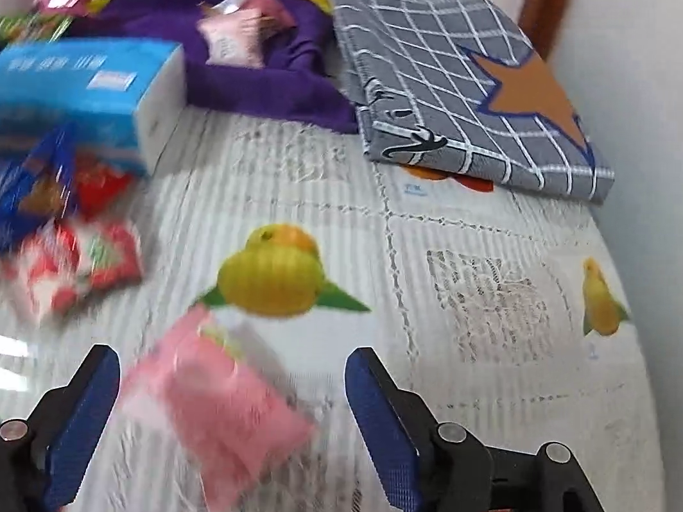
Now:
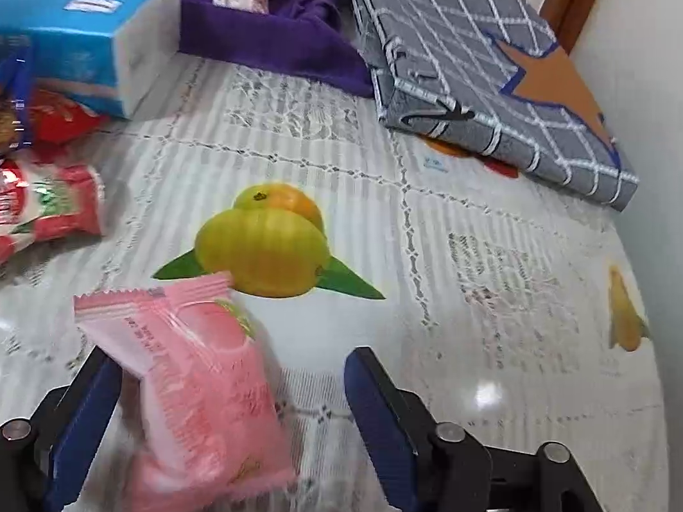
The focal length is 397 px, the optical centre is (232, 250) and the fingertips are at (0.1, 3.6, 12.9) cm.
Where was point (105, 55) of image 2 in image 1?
[127, 127]
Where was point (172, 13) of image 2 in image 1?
[178, 76]
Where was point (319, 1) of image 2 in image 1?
[305, 48]
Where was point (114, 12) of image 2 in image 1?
[130, 86]
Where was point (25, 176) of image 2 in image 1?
[76, 237]
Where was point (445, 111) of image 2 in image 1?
[420, 143]
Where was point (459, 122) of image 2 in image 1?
[433, 150]
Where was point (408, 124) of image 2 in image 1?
[389, 156]
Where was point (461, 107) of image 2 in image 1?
[435, 136]
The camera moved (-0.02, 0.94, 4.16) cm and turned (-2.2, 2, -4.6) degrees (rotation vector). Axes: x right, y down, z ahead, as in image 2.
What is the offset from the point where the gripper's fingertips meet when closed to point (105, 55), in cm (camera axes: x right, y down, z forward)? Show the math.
Match in image 1: (127, 127)
Lens distortion: too large to triangulate
Depth by eye ≈ 15.8 cm
Right of the camera ≈ -5.8 cm
Down from the camera ≈ -8.9 cm
From the fingertips = (right, down, depth) - fingertips = (-5.8, -8.9, 15.8) - (0.1, 3.6, 12.9) = (-5.9, -12.5, 2.9) cm
Would the fingertips close on that exact spot? no
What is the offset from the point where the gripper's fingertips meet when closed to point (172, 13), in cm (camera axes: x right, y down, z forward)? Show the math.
Match in image 1: (178, 76)
Lens distortion: too large to triangulate
Depth by eye ≈ 20.3 cm
Right of the camera ≈ -3.6 cm
Down from the camera ≈ -14.0 cm
From the fingertips = (right, down, depth) - fingertips = (-3.6, -14.0, 20.3) - (0.1, 3.6, 12.9) = (-3.7, -17.6, 7.4) cm
Would the fingertips close on that exact spot? no
